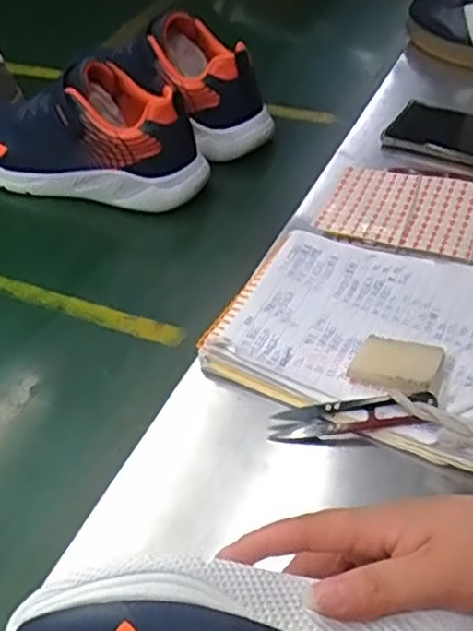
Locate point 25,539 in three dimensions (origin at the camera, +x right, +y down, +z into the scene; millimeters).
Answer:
(-130, 138, 437)

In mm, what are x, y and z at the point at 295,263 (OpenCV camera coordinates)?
(45, -39, 549)

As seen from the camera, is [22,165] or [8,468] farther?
[22,165]

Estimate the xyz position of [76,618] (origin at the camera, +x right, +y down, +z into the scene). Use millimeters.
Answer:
(-66, 125, 289)

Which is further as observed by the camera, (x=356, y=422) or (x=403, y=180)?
(x=403, y=180)

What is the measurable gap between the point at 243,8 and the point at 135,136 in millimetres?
517

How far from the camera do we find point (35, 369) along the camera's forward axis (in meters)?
0.54

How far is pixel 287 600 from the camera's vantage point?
289mm

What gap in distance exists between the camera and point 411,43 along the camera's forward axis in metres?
0.81

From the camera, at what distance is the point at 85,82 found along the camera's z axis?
0.65 m

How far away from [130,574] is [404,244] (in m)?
0.36

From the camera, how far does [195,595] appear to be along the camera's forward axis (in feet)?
0.94

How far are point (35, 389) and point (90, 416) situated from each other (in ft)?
0.17

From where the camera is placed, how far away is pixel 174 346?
1.829ft

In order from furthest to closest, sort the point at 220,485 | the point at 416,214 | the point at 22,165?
the point at 22,165
the point at 416,214
the point at 220,485

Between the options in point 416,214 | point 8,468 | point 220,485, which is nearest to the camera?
point 220,485

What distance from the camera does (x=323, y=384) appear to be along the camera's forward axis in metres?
0.47

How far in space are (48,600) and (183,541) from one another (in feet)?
0.39

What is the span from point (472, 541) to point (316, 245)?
316 millimetres

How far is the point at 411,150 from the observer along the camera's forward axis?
66.4 cm

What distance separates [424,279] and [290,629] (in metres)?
0.31

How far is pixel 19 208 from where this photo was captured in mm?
744

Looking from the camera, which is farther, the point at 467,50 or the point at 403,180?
the point at 467,50
